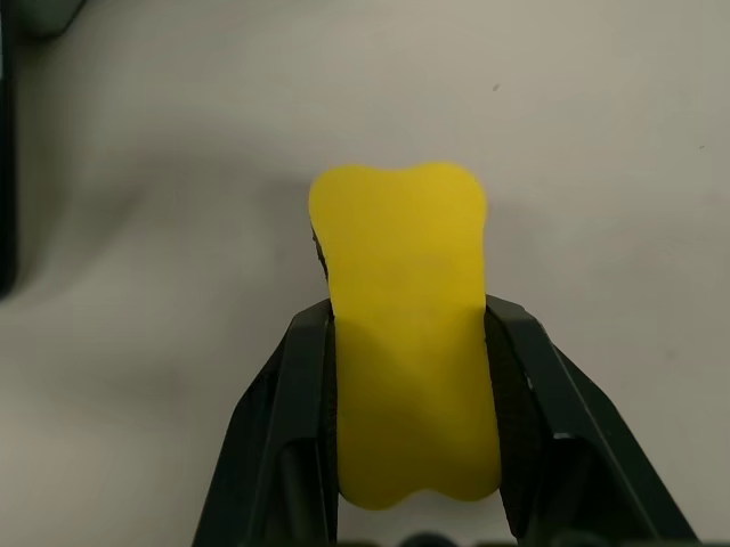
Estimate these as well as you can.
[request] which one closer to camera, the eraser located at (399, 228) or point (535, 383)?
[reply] point (535, 383)
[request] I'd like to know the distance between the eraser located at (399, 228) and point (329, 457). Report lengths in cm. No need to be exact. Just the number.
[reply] 5
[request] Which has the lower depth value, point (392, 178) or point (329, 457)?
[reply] point (329, 457)
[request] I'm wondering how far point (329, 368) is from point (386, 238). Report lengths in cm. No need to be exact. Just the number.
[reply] 3
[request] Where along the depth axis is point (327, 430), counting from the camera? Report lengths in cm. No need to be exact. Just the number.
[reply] 6
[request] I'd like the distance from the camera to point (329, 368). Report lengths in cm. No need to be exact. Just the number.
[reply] 7
